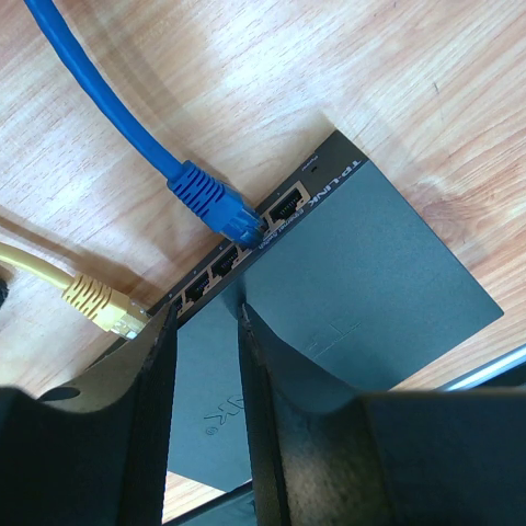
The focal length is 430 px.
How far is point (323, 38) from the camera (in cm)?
12.4
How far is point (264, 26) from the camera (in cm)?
12.0
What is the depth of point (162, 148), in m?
0.124
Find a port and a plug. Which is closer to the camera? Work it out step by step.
Port: pixel (195, 290), depth ≈ 15.6 cm
Plug: pixel (209, 197), depth ≈ 13.1 cm
Depths: 13.1 < 15.6
Closer to the camera: plug
